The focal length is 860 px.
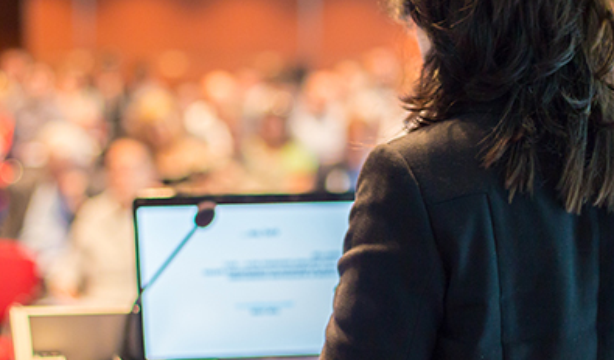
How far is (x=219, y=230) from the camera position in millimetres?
1609

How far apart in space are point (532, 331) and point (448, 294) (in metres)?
0.10

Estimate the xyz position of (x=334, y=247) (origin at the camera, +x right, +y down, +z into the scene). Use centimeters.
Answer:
(5, 13, 165)

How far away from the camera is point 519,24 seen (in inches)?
36.6

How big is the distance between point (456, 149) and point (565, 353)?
0.79ft

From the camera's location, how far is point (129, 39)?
10373 millimetres

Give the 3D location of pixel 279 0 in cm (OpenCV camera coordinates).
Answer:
(-34, -215, 1033)

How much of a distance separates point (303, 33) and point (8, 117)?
398 cm

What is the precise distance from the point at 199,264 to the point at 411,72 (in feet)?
2.31

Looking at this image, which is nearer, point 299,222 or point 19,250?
point 299,222

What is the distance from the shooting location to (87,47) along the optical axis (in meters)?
10.4

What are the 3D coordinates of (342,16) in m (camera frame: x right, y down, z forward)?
(0.43, -1.96, 10.35)

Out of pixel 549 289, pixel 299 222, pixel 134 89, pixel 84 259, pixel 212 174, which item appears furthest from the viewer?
pixel 134 89

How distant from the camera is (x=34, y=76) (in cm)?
832

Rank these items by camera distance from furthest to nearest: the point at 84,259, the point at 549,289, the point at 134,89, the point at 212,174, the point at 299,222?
the point at 134,89 > the point at 212,174 > the point at 84,259 > the point at 299,222 > the point at 549,289

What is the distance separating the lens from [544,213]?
35.9 inches

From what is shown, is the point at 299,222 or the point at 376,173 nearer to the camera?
the point at 376,173

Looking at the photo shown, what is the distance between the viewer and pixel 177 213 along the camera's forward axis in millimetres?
1586

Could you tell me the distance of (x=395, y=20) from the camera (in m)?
1.07

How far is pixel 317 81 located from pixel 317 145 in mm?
1127

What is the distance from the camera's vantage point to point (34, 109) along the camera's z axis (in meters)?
7.52

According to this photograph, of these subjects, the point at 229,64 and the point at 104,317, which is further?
the point at 229,64

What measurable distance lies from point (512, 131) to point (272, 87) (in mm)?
7389
